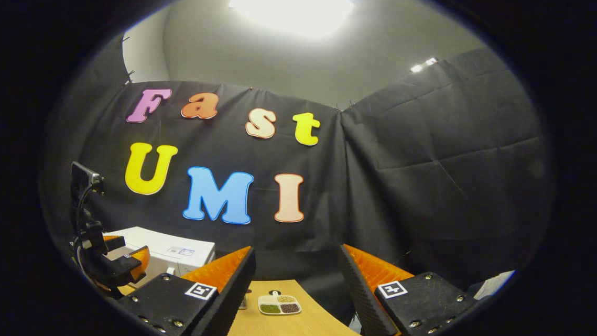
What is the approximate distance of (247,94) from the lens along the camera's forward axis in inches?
41.61

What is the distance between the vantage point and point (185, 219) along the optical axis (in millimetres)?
658

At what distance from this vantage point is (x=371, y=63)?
1.55 m

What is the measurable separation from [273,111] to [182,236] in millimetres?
1025

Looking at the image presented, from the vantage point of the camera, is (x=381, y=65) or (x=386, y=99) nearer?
(x=386, y=99)

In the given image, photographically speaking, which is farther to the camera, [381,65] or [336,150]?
[381,65]

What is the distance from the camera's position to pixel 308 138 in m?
1.11

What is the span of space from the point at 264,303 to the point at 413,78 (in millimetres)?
1437

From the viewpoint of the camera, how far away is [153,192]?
61.7 cm

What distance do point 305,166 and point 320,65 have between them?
1.47 metres

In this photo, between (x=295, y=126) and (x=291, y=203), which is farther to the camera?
(x=295, y=126)

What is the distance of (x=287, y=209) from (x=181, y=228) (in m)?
0.59

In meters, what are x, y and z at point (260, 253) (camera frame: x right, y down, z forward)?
(-0.195, 0.496, 0.743)

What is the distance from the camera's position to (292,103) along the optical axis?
1.19 m

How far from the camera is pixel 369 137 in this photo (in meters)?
0.95

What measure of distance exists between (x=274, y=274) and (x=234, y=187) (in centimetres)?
57.6

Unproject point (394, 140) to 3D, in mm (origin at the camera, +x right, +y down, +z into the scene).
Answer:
(509, -174, 773)

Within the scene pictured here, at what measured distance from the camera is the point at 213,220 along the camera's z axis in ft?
2.36

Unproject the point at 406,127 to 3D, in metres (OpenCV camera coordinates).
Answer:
(0.554, -0.248, 0.714)

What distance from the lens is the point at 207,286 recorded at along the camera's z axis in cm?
6.2

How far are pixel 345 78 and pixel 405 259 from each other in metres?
1.98
